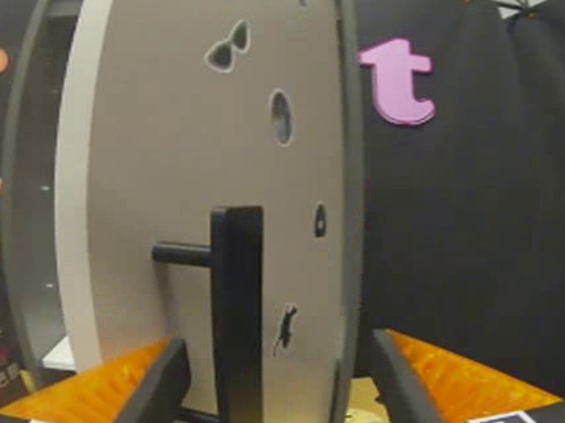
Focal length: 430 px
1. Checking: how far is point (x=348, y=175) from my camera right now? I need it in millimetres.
493 mm.
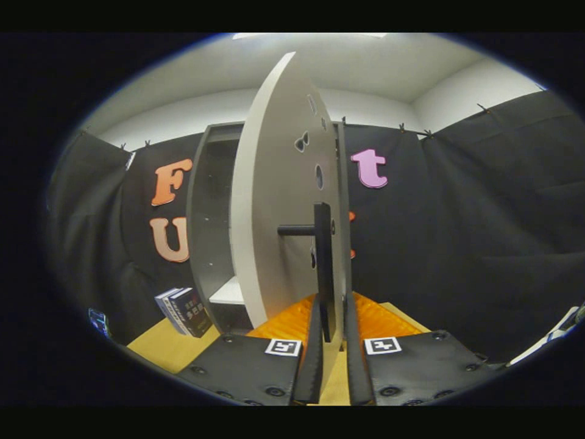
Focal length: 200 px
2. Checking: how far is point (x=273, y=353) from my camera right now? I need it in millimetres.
64 mm.
